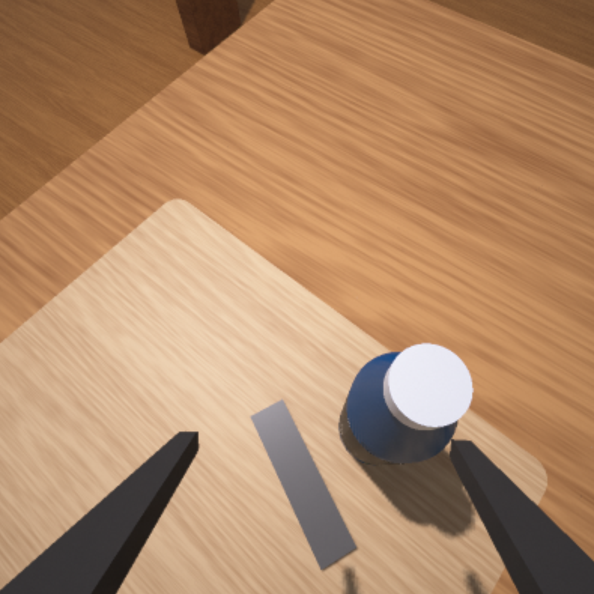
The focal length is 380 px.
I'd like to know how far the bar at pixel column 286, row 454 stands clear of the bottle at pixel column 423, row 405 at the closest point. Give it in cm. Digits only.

2.4

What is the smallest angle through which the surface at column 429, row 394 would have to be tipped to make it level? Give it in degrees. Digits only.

0

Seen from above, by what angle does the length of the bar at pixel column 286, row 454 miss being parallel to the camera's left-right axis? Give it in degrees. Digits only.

63

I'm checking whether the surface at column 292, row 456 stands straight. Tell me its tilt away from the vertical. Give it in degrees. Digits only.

90

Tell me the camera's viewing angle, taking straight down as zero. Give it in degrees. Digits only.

25

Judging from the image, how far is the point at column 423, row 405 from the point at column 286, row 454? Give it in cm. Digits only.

16.2

